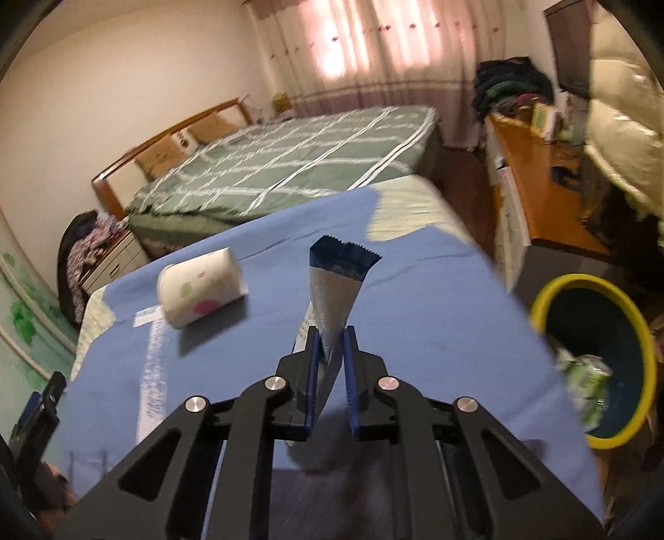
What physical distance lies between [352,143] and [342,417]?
1.256 metres

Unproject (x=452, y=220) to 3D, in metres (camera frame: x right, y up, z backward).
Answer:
(0.145, 0.061, -0.273)

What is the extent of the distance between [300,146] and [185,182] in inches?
35.40

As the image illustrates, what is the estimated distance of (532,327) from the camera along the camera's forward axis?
161 mm

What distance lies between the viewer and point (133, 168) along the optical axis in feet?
5.222

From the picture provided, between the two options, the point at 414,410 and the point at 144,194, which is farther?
the point at 144,194

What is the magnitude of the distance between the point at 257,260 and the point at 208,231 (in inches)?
31.38

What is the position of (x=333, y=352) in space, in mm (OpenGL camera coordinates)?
(1, -34, -106)

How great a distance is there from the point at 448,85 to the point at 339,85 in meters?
1.260

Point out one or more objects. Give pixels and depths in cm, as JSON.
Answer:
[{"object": "silver wrapper", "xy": [334, 287], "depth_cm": 10.1}, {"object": "blue cloth", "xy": [415, 316], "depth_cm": 20.0}, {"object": "yellow-rimmed bin", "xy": [539, 308], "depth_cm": 21.3}]

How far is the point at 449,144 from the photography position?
2.281m

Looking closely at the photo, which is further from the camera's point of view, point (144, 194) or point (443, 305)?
point (144, 194)

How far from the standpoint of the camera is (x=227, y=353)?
0.216 metres

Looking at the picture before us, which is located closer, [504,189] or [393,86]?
[504,189]

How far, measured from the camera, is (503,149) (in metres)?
0.846

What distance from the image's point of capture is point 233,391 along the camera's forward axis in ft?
0.612

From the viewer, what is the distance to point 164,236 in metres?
1.238

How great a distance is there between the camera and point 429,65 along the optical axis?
181.1cm
